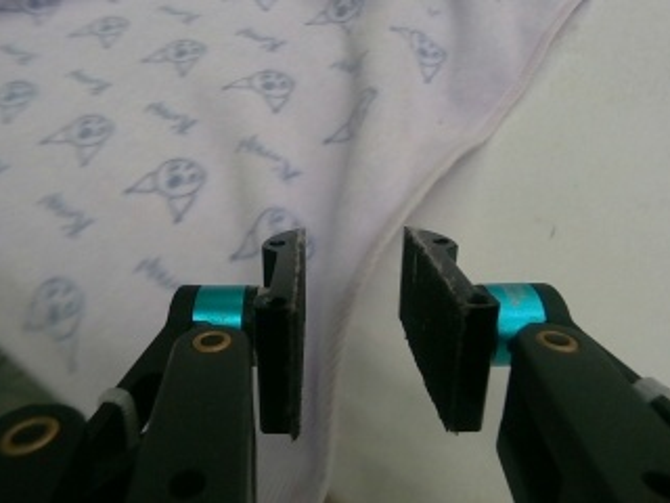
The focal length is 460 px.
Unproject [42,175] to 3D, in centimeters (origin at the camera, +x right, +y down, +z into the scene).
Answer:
(-11.7, -3.1, 17.3)

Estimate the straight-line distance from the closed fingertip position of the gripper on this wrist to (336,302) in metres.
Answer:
0.014

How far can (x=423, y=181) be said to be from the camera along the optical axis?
15.0cm

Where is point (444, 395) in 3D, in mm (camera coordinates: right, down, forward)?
(19, 25, 81)

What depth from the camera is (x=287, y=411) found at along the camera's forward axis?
0.263ft

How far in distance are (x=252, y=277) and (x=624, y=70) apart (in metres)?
0.171

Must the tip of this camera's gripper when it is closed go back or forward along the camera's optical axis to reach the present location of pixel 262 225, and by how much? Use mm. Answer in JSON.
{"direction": "forward", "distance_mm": 44}

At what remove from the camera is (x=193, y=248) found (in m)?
0.153

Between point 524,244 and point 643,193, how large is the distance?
47 mm

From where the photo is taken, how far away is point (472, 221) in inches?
5.99

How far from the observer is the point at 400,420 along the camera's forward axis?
0.123 metres

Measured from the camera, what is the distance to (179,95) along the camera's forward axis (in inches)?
7.68

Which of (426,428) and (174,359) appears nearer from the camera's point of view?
(174,359)

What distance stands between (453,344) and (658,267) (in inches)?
3.95

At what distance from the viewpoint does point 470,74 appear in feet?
0.625

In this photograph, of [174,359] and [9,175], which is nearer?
[174,359]

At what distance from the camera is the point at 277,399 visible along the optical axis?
0.079 meters

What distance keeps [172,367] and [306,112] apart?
0.467 feet

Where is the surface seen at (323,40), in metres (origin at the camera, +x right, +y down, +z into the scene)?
(-0.006, -0.098, 0.211)

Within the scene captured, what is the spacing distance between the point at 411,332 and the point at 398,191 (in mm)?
55

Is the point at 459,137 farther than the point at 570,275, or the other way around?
the point at 459,137

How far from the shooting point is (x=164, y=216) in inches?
6.32

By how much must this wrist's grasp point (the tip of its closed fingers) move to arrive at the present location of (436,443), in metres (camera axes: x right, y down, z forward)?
(0.024, 0.041, 0.007)

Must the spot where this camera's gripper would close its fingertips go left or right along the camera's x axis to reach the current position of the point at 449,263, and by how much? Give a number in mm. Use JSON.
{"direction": "right", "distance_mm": 20}

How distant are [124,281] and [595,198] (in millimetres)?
159

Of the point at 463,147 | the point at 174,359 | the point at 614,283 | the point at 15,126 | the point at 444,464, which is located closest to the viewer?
the point at 174,359

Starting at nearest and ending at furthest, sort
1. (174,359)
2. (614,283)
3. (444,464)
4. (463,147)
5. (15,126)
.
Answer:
(174,359) < (444,464) < (614,283) < (463,147) < (15,126)
